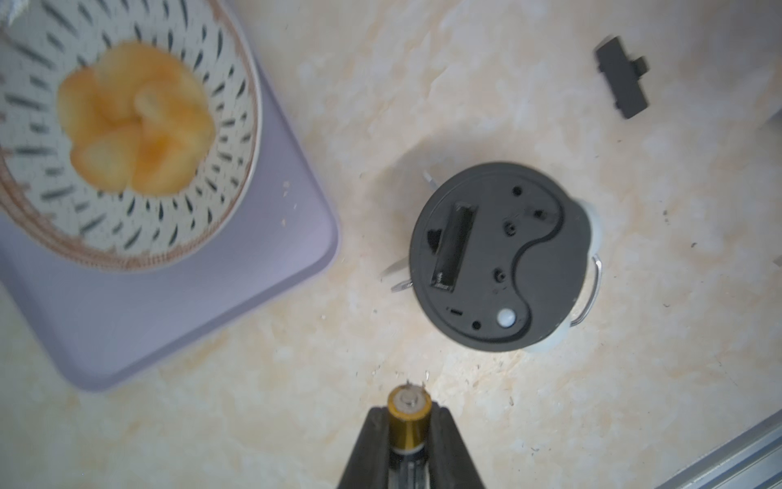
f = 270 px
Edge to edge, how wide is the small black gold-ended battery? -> approximately 1.1 cm
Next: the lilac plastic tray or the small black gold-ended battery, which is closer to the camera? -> the small black gold-ended battery
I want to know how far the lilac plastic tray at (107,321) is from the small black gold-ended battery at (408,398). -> approximately 28.1 cm
